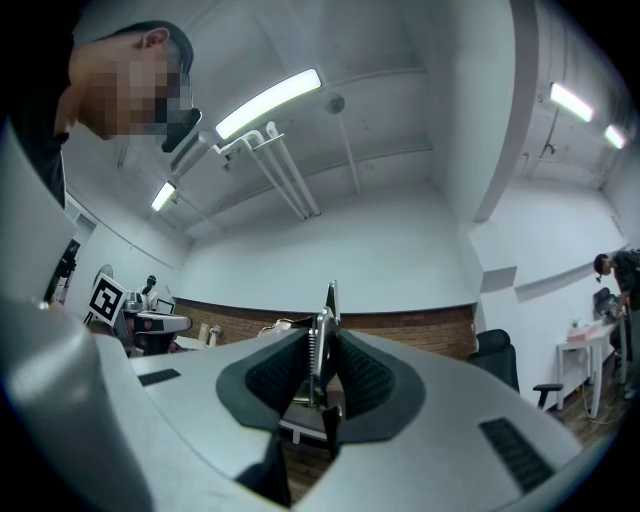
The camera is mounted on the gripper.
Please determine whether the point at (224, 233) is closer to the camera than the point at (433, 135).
no
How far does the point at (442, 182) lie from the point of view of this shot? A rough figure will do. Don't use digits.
one hundred forty-eight centimetres
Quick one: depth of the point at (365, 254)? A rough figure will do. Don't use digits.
one hundred sixty centimetres
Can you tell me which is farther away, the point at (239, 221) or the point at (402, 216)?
the point at (239, 221)
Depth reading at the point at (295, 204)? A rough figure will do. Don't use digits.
two hundred four centimetres
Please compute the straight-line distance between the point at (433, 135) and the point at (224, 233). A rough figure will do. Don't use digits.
four hundred nine centimetres
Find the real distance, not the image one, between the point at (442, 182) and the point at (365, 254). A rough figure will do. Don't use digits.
one hundred thirty-seven centimetres
